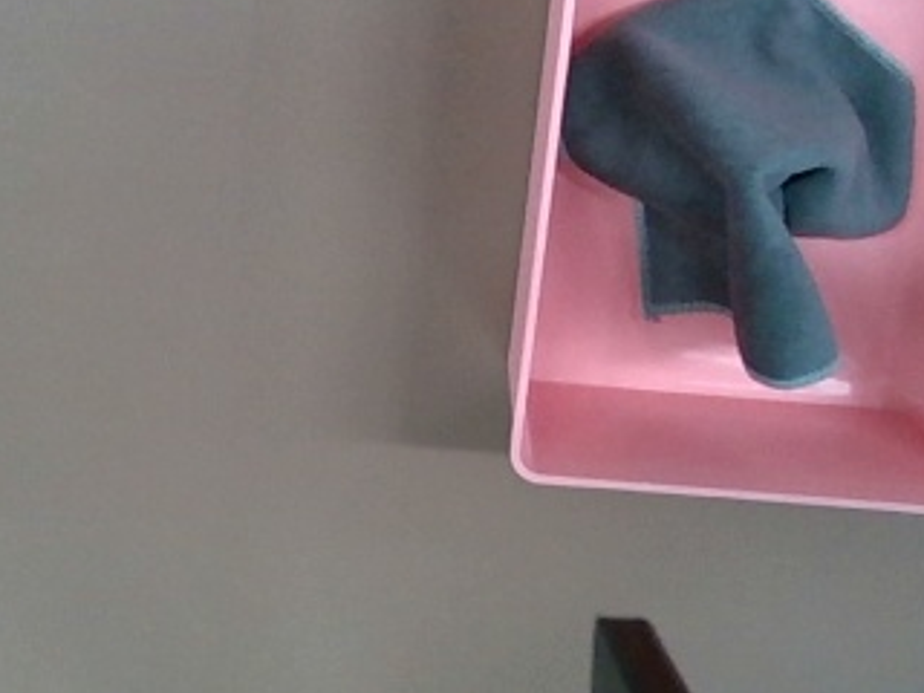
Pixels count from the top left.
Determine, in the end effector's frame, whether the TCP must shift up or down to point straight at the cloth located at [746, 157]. up
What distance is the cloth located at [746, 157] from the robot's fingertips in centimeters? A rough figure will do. ~38 centimeters
